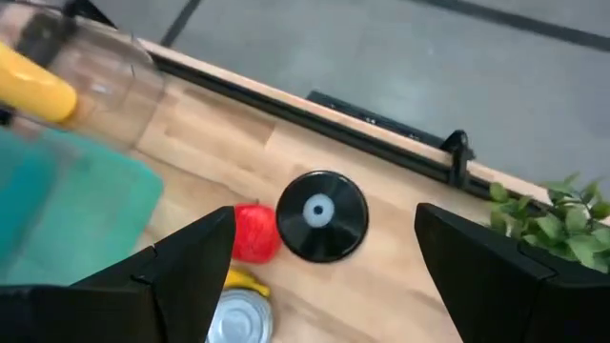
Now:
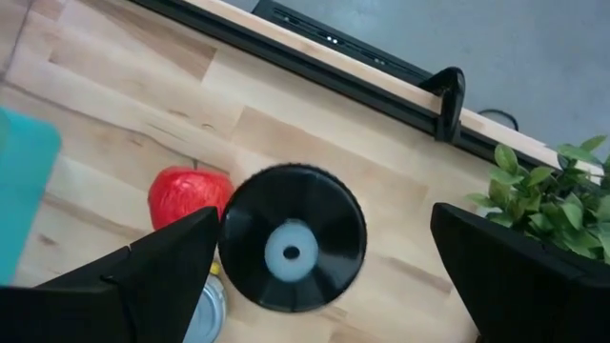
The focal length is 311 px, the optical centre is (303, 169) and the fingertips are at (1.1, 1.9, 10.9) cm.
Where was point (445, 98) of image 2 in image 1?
[455, 154]
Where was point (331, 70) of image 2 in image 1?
[361, 136]
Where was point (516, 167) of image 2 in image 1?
[507, 198]
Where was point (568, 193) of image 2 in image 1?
[547, 214]
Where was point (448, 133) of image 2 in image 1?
[458, 181]
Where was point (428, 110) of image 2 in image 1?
[441, 164]
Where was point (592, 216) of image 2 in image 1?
[564, 227]
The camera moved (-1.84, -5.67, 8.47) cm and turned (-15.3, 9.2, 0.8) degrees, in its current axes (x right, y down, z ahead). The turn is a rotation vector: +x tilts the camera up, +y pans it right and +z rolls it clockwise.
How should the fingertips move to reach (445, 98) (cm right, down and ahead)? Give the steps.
Match in image 1: (455, 154)
Lens distortion: small
With the camera's turn undone = (455, 154) rotated by (15.3, -9.2, -0.8) degrees = (402, 69)
Disparity in x = 402 - 445 = -43 px
Pixels from centre = 402 - 303 = 99 px
Depth = (focal length × move right - pixels from centre × move ahead) / disparity = (311 × (-1.84) - 99 × 8.47) / (-43) = (-572.24 - 838.53) / (-43) = -1410.77 / (-43) = 32.8 cm
Right of the camera ≈ 15.1 cm
Down from the camera ≈ -7.6 cm
From the fingertips = (right, down, depth) - fingertips = (15.1, -7.6, 32.8) - (1.1, 1.9, 10.9) = (14.0, -9.5, 21.9) cm
Would the fingertips close on that exact spot? no
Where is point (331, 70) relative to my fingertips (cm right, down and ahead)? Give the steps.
Match in image 1: (361, 136)
Lens distortion: small
With the camera's turn undone = (361, 136) rotated by (15.3, -9.2, -0.8) degrees = (311, 48)
Disparity in y = 48 - 70 = -22 px
Pixels from centre = 48 - 169 = -121 px
Depth = (focal length × move down - pixels from centre × move ahead) / disparity = (311 × (-5.67) - (-121) × 8.47) / (-22) = (-1763.37 - (-1024.87)) / (-22) = -738.5 / (-22) = 33.6 cm
Right of the camera = (x - centre x) × depth / focal length = (331 - 303) × 33.6 / 311 = 3.0 cm
Down from the camera = (y - centre y) × depth / focal length = (70 - 169) × 33.6 / 311 = -10.7 cm
From the fingertips = (right, down, depth) - fingertips = (3.0, -10.7, 33.6) - (1.1, 1.9, 10.9) = (1.9, -12.6, 22.7) cm
Would the fingertips close on that exact spot? no
